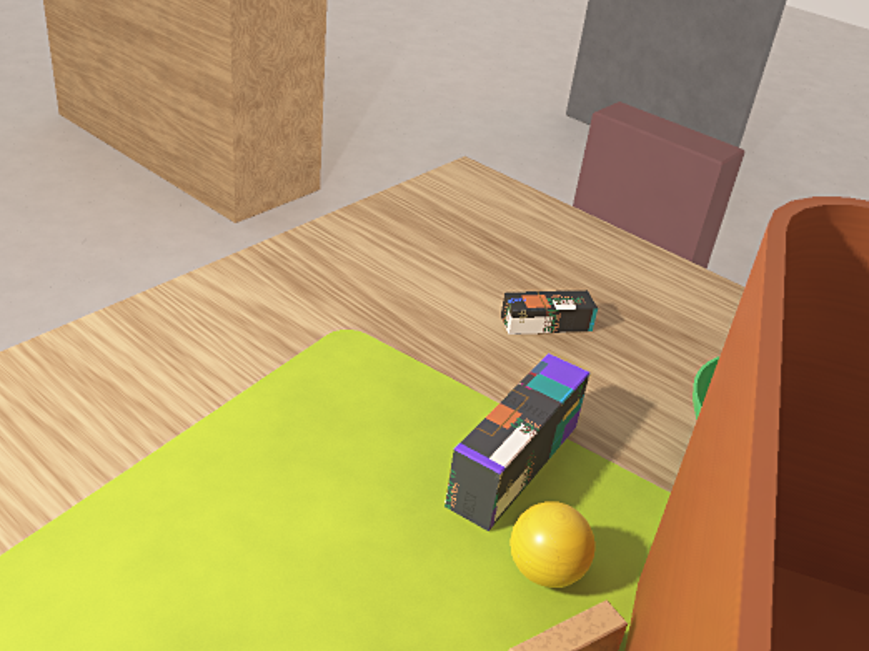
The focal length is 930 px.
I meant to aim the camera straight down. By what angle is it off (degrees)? around 54 degrees
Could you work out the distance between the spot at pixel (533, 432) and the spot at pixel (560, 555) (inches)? around 3 inches
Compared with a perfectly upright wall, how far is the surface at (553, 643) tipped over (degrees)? around 90 degrees
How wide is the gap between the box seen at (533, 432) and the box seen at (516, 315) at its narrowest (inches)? around 3 inches
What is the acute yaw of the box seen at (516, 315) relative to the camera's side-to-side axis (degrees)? around 12 degrees
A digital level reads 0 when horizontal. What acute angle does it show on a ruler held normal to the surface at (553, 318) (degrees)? around 1 degree
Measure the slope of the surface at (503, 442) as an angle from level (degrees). around 0 degrees
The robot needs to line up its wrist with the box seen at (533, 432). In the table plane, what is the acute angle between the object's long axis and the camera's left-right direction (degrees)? around 57 degrees
